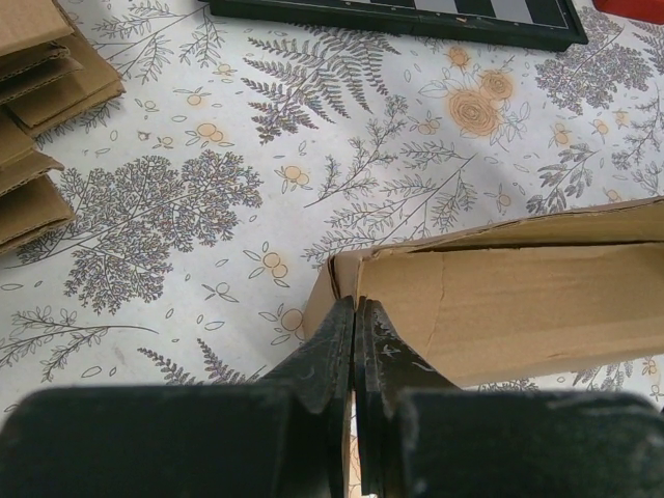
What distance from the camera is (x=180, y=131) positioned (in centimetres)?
28.3

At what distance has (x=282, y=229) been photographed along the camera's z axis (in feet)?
0.885

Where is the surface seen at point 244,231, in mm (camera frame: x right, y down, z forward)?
(-50, -10, 265)

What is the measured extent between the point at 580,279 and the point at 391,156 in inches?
6.44

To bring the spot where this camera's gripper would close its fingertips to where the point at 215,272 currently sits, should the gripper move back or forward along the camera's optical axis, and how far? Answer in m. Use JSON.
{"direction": "forward", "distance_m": 0.104}

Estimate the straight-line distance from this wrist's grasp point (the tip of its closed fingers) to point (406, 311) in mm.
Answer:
19

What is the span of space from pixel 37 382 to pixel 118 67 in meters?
0.193

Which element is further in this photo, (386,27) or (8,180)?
(386,27)

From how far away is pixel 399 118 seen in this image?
32.0 cm

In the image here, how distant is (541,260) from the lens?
17.4cm

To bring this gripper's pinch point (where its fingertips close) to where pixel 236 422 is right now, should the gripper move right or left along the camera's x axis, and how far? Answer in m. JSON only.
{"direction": "left", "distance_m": 0.017}

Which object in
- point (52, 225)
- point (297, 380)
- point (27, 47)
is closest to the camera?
point (297, 380)

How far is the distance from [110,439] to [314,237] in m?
0.241

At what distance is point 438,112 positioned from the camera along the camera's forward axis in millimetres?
330

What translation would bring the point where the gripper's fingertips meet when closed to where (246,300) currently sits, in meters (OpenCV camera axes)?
(-0.056, 0.008, 0.101)

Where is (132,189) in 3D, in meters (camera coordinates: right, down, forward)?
(-0.113, -0.034, 0.263)

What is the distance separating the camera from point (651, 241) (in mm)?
186

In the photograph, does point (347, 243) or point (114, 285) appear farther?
point (347, 243)

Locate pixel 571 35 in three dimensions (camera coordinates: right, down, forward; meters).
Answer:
(0.205, -0.183, 0.366)

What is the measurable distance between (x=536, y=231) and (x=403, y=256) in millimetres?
55

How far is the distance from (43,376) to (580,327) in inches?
9.51

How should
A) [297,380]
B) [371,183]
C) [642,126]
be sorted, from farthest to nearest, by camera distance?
1. [642,126]
2. [371,183]
3. [297,380]

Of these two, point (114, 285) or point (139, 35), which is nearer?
point (114, 285)

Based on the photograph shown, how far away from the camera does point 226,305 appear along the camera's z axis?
0.808ft

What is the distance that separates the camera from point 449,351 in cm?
15.8

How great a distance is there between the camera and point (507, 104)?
1.141 feet

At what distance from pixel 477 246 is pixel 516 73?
263 millimetres
